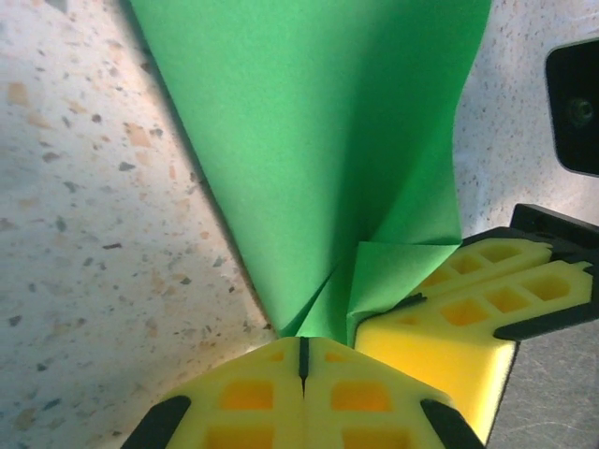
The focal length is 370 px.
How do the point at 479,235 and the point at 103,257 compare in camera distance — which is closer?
the point at 103,257

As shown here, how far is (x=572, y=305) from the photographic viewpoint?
0.087 meters

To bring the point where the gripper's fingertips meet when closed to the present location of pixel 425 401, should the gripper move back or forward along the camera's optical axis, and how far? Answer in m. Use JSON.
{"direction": "back", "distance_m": 0.031}

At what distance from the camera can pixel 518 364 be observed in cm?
8.3

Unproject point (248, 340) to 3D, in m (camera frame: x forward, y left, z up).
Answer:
(0.097, 0.014, -0.031)

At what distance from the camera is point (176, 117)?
72 mm

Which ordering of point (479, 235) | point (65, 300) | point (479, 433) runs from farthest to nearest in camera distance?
point (479, 235), point (479, 433), point (65, 300)

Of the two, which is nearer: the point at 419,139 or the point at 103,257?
the point at 103,257

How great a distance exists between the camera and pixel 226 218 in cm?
8.2

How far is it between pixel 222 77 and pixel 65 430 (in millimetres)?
74

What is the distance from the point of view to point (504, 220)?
8.77 inches

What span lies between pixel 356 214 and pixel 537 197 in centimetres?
23.2

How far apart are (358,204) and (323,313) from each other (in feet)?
0.107

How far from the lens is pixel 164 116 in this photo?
70mm

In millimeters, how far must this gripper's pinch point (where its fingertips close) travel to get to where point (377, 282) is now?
28

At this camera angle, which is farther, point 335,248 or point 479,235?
point 479,235

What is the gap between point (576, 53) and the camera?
0.106 metres

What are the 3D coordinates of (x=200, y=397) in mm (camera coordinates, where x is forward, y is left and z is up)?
(63, 17, -30)

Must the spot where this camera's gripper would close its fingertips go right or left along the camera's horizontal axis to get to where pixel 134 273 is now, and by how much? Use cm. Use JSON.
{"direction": "left", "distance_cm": 3.4}

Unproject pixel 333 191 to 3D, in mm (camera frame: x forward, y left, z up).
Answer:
(92, -9, 8)

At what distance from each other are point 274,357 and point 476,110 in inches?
5.78

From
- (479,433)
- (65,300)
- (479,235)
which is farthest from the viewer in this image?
(479,235)

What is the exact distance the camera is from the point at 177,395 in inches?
2.53

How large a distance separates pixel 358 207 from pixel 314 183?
0.018 metres

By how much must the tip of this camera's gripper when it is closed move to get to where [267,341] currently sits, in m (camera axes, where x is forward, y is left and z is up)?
(0.009, 0.010, 0.001)

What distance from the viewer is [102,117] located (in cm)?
6.3

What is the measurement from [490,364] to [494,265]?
0.126 ft
